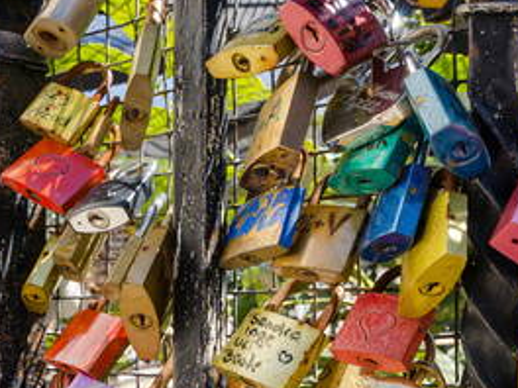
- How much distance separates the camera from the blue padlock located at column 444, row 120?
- 0.413 m.
